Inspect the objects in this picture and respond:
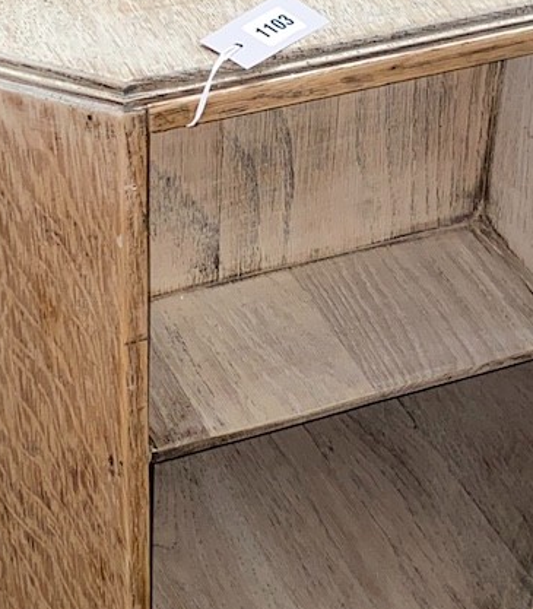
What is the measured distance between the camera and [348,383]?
1.31m

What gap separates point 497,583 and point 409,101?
43cm

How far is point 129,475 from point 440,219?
46 centimetres

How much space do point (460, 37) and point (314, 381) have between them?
0.34 m

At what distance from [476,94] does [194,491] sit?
0.46 m

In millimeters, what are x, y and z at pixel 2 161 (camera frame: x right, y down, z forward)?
(-167, -90, 1067)

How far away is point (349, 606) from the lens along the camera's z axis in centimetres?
150

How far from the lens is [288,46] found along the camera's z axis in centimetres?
105

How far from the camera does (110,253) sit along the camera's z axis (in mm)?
1079

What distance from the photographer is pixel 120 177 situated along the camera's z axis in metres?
1.04

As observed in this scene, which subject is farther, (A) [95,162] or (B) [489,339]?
(B) [489,339]

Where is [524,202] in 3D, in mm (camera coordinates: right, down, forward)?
(216, -86, 1431)

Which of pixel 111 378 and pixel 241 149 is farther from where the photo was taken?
pixel 241 149

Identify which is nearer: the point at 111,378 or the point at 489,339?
the point at 111,378

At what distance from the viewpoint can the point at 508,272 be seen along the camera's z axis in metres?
1.43

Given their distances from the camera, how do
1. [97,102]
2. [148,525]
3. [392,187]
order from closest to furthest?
[97,102]
[148,525]
[392,187]

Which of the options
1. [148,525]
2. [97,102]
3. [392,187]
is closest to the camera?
[97,102]

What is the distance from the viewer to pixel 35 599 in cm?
130

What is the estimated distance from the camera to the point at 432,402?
5.51ft

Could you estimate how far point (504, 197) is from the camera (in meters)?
1.47

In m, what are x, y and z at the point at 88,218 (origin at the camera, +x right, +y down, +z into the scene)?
(-0.11, -0.05, 1.07)

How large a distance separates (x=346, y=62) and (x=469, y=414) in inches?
26.1

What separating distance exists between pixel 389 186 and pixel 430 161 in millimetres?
42
